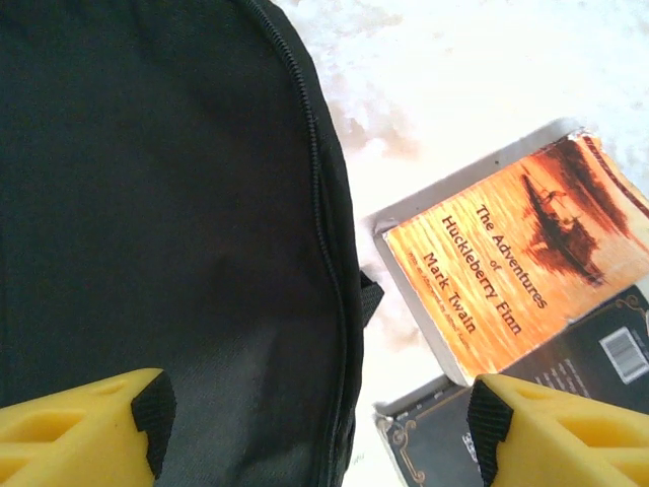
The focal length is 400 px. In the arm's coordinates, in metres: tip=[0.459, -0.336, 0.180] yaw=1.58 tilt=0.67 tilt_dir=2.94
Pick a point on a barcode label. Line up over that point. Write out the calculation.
Barcode label: pixel (621, 347)
Where the gripper would land: (279, 354)
Gap right in the image: about 0.229 m
Gap up in the image: about 0.004 m
Image right, in the arm's axes = (cos(yaw), sin(yaw)) = (cos(1.58), sin(1.58)) = (-0.009, 1.000)
Image up, in the arm's axes = (-sin(yaw), cos(yaw)) = (-1.000, -0.009)
Move = gap right * image right + gap up * image up = 0.229 * (-0.009, 1.000) + 0.004 * (-1.000, -0.009) = (-0.006, 0.229) m
New position = tip + move = (0.459, -0.336) + (-0.006, 0.229) = (0.453, -0.107) m
Length of the move = sqrt((-0.006)^2 + 0.229^2) = 0.229 m
Lined up to begin with (within 0.02 m)? 0.229 >= 0.02, so no
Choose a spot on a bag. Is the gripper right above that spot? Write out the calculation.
Bag: pixel (178, 223)
Where the gripper would land: (279, 354)
Gap right in the image: about -0.062 m
Gap up in the image: about 0.075 m
Image right, in the arm's axes = (cos(yaw), sin(yaw)) = (cos(1.58), sin(1.58)) = (-0.009, 1.000)
Image up, in the arm's axes = (-sin(yaw), cos(yaw)) = (-1.000, -0.009)
Move = gap right * image right + gap up * image up = -0.062 * (-0.009, 1.000) + 0.075 * (-1.000, -0.009) = (-0.074, -0.063) m
New position = tip + move = (0.459, -0.336) + (-0.074, -0.063) = (0.385, -0.399) m
Length of the move = sqrt((-0.074)^2 + (-0.063)^2) = 0.097 m
Lined up (within 0.02 m)? 0.097 >= 0.02, so no
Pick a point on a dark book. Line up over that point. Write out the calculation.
Dark book: pixel (598, 360)
Where the gripper would land: (279, 354)
Gap right in the image: about 0.212 m
Gap up in the image: about -0.005 m
Image right, in the arm's axes = (cos(yaw), sin(yaw)) = (cos(1.58), sin(1.58)) = (-0.009, 1.000)
Image up, in the arm's axes = (-sin(yaw), cos(yaw)) = (-1.000, -0.009)
Move = gap right * image right + gap up * image up = 0.212 * (-0.009, 1.000) + (-0.005) * (-1.000, -0.009) = (0.003, 0.212) m
New position = tip + move = (0.459, -0.336) + (0.003, 0.212) = (0.462, -0.124) m
Length of the move = sqrt(0.003^2 + 0.212^2) = 0.212 m
Lined up to begin with (within 0.02 m)? 0.212 >= 0.02, so no
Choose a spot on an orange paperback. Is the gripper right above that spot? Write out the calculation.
Orange paperback: pixel (519, 254)
Where the gripper would land: (279, 354)
Gap right in the image: about 0.151 m
Gap up in the image: about 0.063 m
Image right, in the arm's axes = (cos(yaw), sin(yaw)) = (cos(1.58), sin(1.58)) = (-0.009, 1.000)
Image up, in the arm's axes = (-sin(yaw), cos(yaw)) = (-1.000, -0.009)
Move = gap right * image right + gap up * image up = 0.151 * (-0.009, 1.000) + 0.063 * (-1.000, -0.009) = (-0.064, 0.150) m
New position = tip + move = (0.459, -0.336) + (-0.064, 0.150) = (0.395, -0.186) m
Length of the move = sqrt((-0.064)^2 + 0.150^2) = 0.163 m
Lined up (within 0.02 m)? 0.163 >= 0.02, so no
